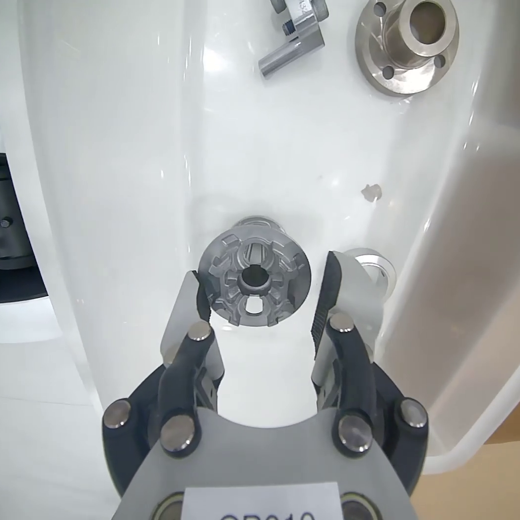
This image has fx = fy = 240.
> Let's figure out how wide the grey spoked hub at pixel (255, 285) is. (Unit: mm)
Around 52 mm across.
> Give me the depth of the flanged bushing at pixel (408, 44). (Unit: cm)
The flanged bushing at pixel (408, 44) sits about 11.2 cm away.
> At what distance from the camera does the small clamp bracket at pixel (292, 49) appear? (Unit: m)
Looks like 0.116 m.
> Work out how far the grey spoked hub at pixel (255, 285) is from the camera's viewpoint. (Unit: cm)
It's 11.6 cm away.
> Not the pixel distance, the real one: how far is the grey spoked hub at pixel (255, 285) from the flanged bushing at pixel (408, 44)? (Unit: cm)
The distance is about 14.6 cm.
